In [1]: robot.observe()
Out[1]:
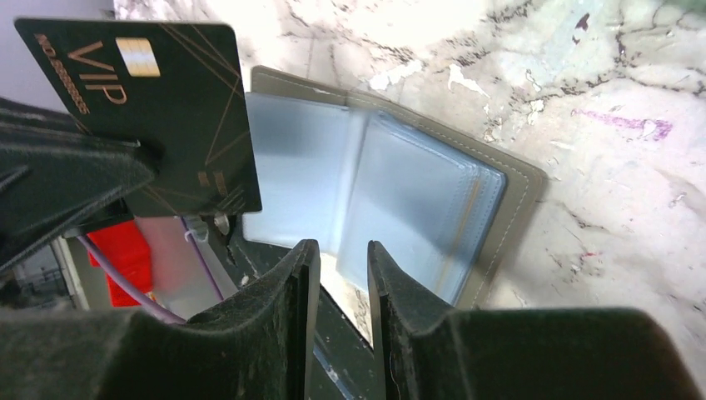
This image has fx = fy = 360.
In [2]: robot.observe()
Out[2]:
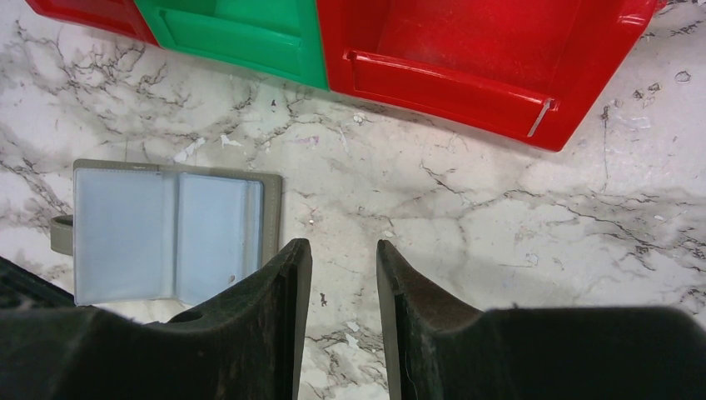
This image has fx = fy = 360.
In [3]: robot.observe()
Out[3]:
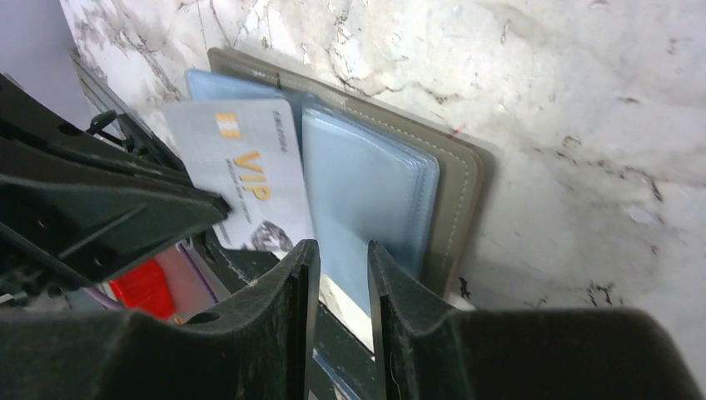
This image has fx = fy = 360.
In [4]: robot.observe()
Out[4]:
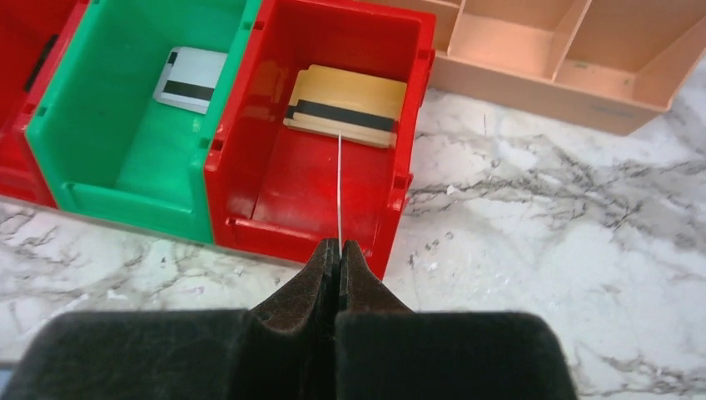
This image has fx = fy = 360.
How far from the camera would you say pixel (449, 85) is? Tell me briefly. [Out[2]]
About 16.2 centimeters.

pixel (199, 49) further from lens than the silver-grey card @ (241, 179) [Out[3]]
Yep

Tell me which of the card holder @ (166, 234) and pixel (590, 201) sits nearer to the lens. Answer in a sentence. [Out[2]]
Pixel (590, 201) is in front.

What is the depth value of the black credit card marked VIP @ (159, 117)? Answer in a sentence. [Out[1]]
It's roughly 11.7 centimeters from the lens.

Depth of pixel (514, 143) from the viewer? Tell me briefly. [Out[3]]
Somewhere near 10.0 centimeters.

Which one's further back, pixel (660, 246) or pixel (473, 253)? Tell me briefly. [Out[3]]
Pixel (473, 253), I'd say.

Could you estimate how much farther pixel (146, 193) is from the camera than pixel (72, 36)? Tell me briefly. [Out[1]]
4.4 centimeters, approximately.

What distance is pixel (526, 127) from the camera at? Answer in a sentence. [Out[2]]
I'd estimate 16.2 centimeters.

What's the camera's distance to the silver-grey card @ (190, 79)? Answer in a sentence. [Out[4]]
It's about 31.4 centimeters away.

